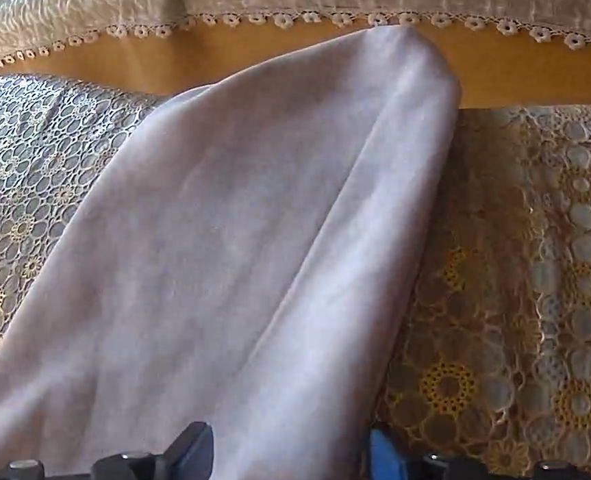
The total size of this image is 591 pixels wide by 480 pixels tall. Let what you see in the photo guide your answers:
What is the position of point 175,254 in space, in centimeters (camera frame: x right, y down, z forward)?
(-5.1, 0.5, 21.1)

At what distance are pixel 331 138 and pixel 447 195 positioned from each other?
2.22 inches

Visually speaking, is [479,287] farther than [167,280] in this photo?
No

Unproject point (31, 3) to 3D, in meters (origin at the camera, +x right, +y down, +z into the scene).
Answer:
(-0.378, -0.360, 0.614)

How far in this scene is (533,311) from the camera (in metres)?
0.163

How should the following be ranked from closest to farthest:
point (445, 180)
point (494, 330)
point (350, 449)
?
point (350, 449)
point (494, 330)
point (445, 180)

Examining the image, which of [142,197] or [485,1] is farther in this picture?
[485,1]

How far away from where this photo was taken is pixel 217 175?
224mm

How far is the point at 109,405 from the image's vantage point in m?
0.186

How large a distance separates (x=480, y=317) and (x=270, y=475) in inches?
3.57

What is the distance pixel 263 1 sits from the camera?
1.682 feet

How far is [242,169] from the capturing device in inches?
8.75

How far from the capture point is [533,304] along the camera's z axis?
165 mm

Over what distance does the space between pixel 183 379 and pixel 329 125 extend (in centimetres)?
12.4

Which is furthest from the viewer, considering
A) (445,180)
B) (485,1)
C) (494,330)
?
(485,1)

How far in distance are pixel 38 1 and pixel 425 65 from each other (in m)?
0.634

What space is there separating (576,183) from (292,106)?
0.129 metres

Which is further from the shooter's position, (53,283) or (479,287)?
(53,283)

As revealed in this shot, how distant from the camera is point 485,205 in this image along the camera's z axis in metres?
0.189

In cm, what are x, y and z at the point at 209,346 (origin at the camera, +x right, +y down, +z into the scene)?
(-3.3, 4.0, 18.8)

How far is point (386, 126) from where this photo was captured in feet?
0.688

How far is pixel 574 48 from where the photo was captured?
0.416 meters

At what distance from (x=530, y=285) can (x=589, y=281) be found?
2.3 centimetres
